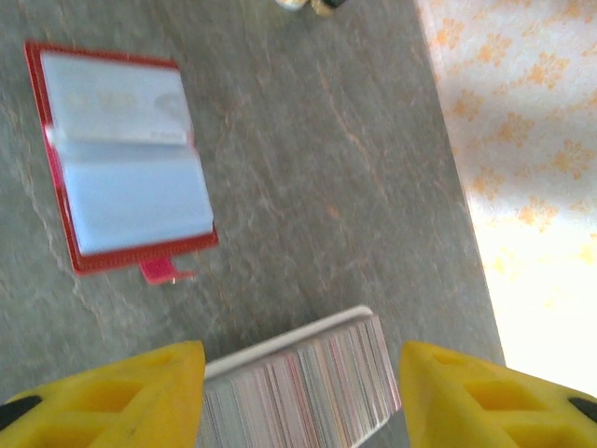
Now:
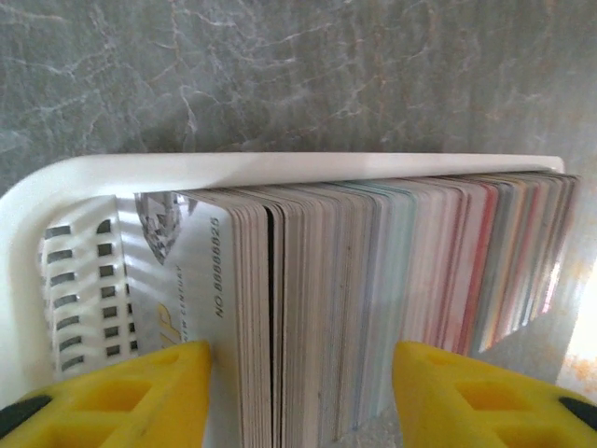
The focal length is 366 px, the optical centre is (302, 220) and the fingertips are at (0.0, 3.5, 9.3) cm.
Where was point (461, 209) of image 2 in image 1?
[269, 374]
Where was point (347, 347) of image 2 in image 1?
out of view
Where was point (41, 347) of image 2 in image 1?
out of view
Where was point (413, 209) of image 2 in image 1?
[232, 388]
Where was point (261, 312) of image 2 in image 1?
out of view
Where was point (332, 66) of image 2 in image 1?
[194, 314]
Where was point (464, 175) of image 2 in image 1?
[283, 348]
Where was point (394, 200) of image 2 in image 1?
[217, 388]
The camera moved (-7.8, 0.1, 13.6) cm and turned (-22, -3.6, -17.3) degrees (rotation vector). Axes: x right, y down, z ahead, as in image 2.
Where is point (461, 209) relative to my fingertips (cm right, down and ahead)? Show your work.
In image 1: (269, 374)
Lens distortion: small
Corrected for the turn = (269, 374) rotated by (22, 3.6, 17.3) degrees = (273, 215)
Shift in x = 273 − 461 = -188 px
Pixels from centre = 273 − 302 = -29 px
Depth = (focal length × move right − pixels from centre × move ahead) / shift = (366 × (-7.8) − (-29) × 13.6) / (-188) = (-2854.8 − (-394.4)) / (-188) = -2460.4 / (-188) = 13.1 cm
Right of the camera = (x − centre x) × depth / focal length = (461 − 302) × 13.1 / 366 = 5.7 cm
Down from the camera = (y − centre y) × depth / focal length = (209 − 220) × 13.1 / 366 = -0.4 cm
From the fingertips = (right, down, depth) − fingertips = (5.7, -0.4, 13.1) − (0.0, 3.5, 9.3) = (5.7, -3.9, 3.8) cm
Between the fingers? no
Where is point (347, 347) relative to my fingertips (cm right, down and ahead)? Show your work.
In image 1: out of view, so can't triangulate
Depth ≈ 10.9 cm
Right of the camera = (x − centre x) × depth / focal length = (347 − 302) × 10.9 / 366 = 1.3 cm
Down from the camera = (y − centre y) × depth / focal length = (347 − 220) × 10.9 / 366 = 3.8 cm
From the fingertips = (right, down, depth) − fingertips = (1.3, 3.8, 10.9) − (0.0, 3.5, 9.3) = (1.3, 0.3, 1.6) cm
Between the fingers? maybe
